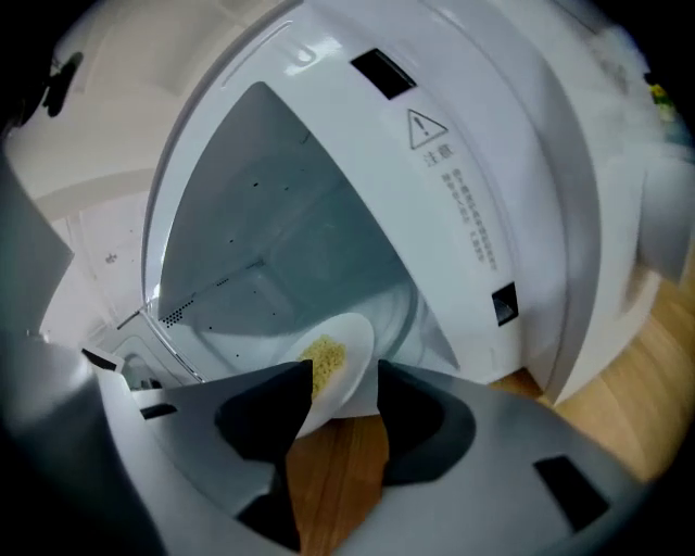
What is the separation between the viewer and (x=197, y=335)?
194 mm

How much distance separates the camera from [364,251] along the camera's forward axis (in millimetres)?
324

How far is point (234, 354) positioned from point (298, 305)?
0.19 meters

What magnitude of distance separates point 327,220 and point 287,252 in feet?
0.39

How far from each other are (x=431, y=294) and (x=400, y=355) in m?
0.08

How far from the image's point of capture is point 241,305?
0.29 metres

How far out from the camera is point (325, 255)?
344mm

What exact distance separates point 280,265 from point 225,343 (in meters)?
0.21

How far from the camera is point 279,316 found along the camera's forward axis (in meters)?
0.36

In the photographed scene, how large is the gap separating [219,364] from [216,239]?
191 mm

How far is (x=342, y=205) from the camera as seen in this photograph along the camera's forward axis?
11.57 inches

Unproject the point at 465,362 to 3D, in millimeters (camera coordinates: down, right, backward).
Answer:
(48, 71, -78)

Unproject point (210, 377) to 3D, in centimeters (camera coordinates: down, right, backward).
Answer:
(14.1, -20.0, -17.9)

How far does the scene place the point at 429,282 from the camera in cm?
6.5

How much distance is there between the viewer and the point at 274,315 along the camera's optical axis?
350 mm

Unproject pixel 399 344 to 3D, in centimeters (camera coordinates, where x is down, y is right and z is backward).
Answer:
(5.6, 4.7, -13.6)

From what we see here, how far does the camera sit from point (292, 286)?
1.280 ft

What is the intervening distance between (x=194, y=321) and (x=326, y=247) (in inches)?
10.80
